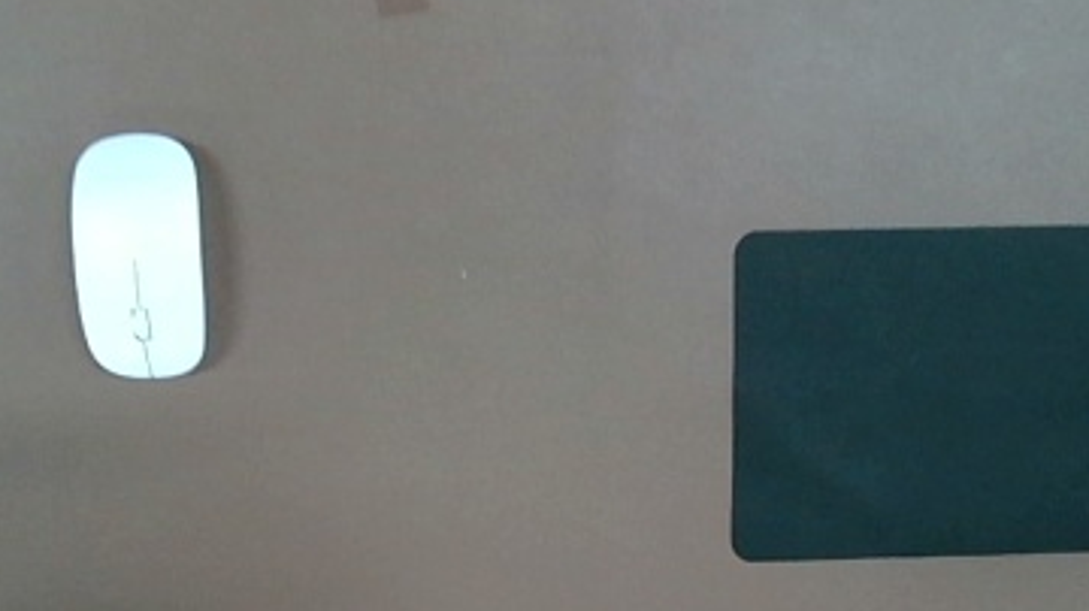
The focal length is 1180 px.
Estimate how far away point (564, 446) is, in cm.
57.1
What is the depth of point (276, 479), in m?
0.571
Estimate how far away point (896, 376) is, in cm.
56.8
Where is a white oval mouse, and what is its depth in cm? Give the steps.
Pixel: (137, 192)
Opposite edges: (139, 134), (139, 376)
Span in pixels = 376 - 134 = 242 px
Actual span ≈ 11.2 cm
Distance = focal length * actual span / span in pixels = 1180 * 11.2 / 242 = 54.6 cm
